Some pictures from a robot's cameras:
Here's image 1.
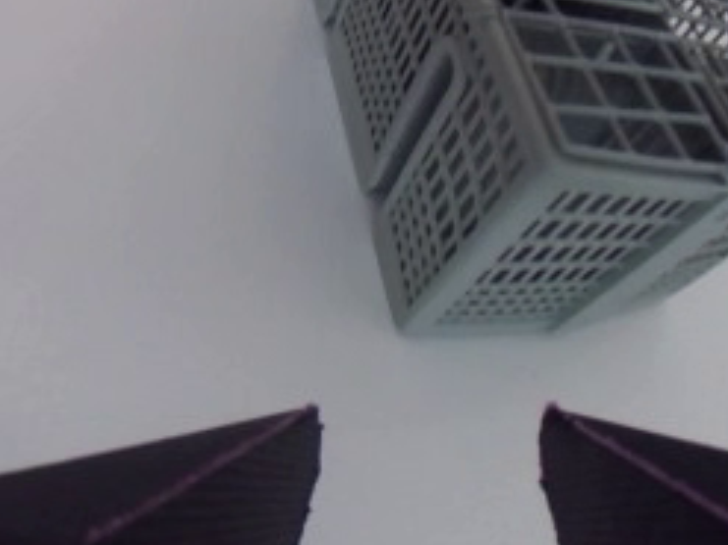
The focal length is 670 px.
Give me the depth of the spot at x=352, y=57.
27.8 cm
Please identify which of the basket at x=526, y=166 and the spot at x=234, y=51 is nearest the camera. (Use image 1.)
the basket at x=526, y=166
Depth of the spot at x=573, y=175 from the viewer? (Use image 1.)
15.5 cm
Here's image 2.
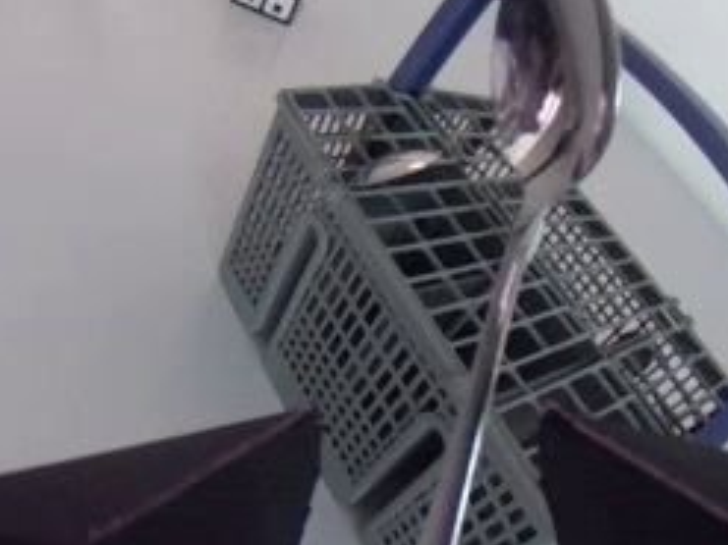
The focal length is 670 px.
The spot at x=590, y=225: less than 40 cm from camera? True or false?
true
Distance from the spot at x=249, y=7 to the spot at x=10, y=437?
44.1 cm
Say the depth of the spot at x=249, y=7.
56.7 cm
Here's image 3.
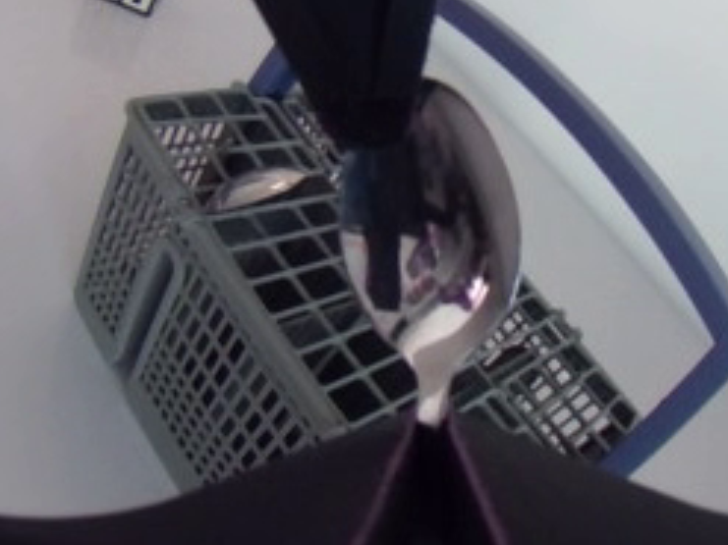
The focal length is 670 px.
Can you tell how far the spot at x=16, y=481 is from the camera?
24.2 cm
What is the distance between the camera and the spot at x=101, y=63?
45.1 cm
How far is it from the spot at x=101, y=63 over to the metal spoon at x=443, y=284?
43.7 cm
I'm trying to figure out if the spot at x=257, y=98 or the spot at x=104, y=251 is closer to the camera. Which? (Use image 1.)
the spot at x=104, y=251
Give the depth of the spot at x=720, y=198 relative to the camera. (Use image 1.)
17.2 cm
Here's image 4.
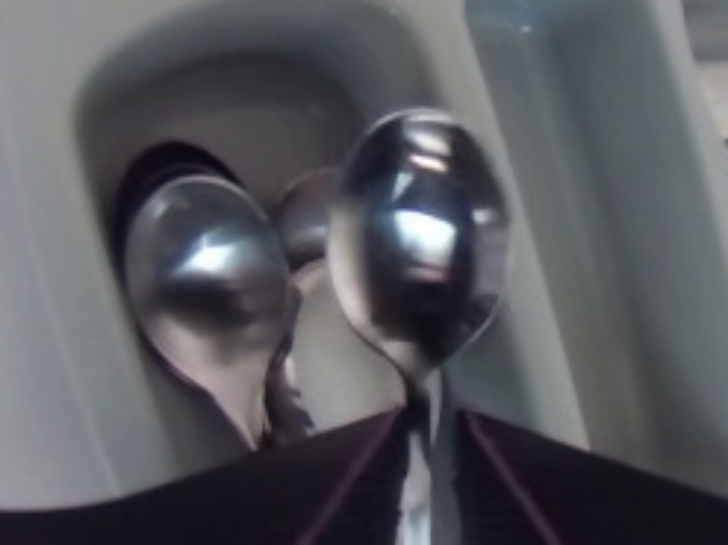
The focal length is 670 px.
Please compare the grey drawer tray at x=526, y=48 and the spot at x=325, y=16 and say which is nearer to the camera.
the spot at x=325, y=16
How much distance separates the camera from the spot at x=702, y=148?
11.9 cm
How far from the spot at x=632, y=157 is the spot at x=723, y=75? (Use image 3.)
54.0 cm
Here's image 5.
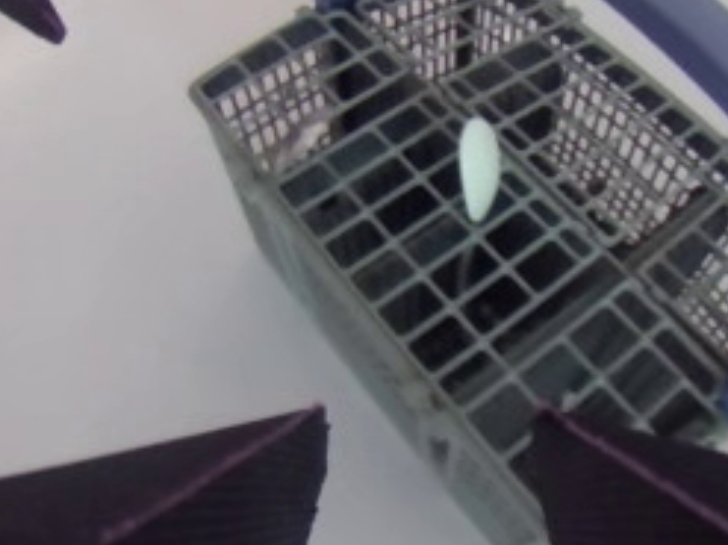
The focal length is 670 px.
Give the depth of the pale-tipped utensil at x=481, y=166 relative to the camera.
19.2 cm
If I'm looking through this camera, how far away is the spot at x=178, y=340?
33.2 cm
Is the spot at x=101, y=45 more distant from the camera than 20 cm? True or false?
true
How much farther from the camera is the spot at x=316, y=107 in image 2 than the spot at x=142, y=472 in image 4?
19.8 cm
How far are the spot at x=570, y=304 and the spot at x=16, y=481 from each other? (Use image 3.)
46.2 cm
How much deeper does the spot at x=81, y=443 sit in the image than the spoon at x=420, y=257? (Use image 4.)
2.6 cm
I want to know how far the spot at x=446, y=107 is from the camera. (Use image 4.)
10.5 cm
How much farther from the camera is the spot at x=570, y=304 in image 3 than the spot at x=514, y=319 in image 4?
45.7 cm
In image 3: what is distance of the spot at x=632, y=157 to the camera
19.4 cm
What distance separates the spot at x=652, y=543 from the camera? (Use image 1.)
7.1 cm
